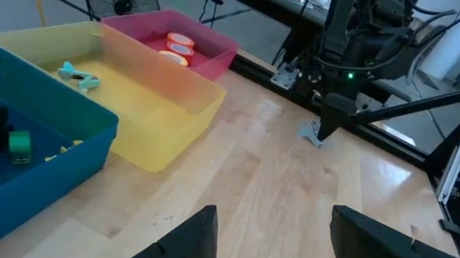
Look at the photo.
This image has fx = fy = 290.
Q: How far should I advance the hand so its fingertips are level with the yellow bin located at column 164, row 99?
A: 41.0 centimetres
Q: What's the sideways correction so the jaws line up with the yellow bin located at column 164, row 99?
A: 15.1 centimetres left
